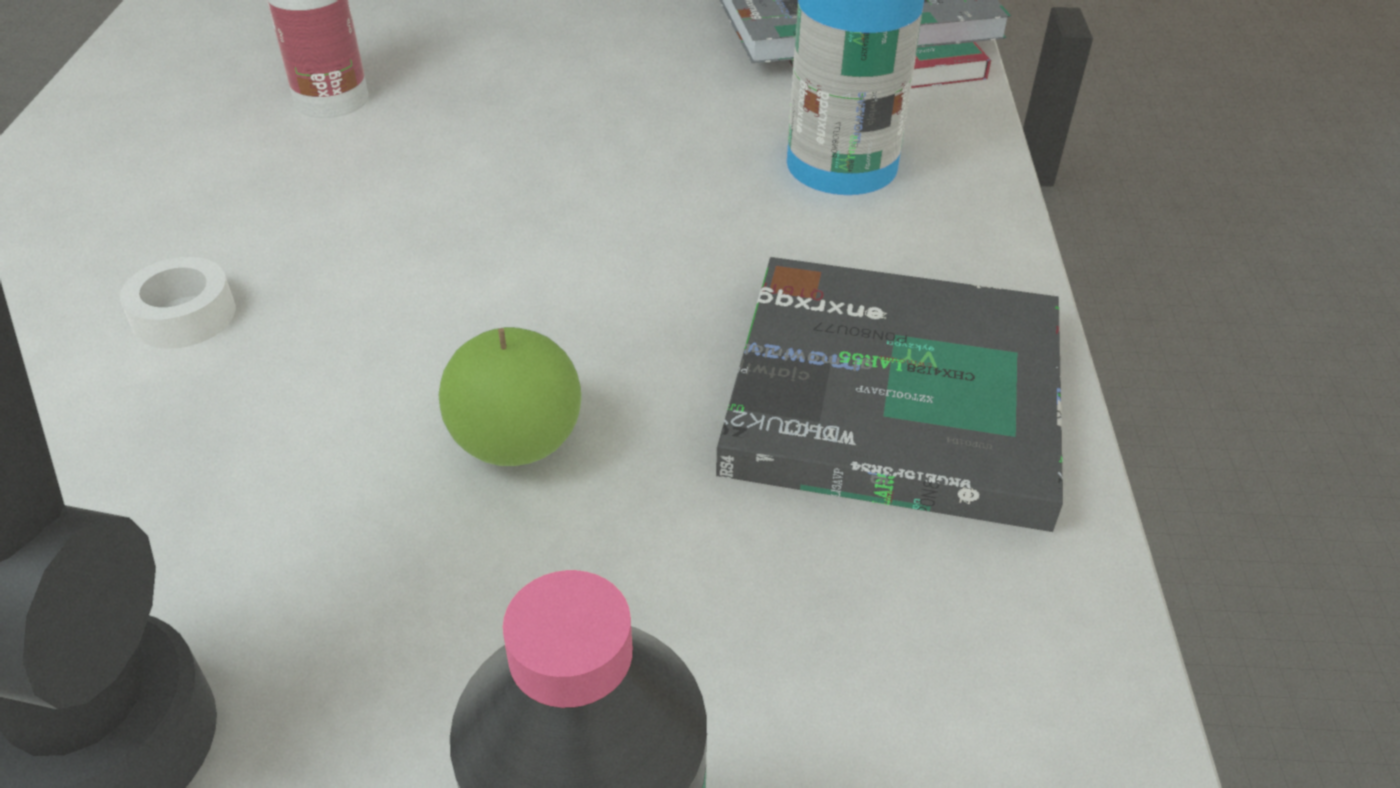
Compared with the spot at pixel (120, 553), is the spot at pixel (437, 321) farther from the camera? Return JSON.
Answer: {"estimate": true}
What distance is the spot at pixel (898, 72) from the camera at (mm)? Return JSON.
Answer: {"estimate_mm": 625}
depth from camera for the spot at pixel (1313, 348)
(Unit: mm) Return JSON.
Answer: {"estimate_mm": 1738}
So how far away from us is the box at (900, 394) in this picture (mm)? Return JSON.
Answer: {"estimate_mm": 521}
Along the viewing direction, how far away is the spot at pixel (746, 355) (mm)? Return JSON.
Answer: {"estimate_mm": 539}
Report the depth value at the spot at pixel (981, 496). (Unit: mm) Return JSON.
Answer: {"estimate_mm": 483}
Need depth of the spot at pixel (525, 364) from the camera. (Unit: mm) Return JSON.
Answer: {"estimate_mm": 481}
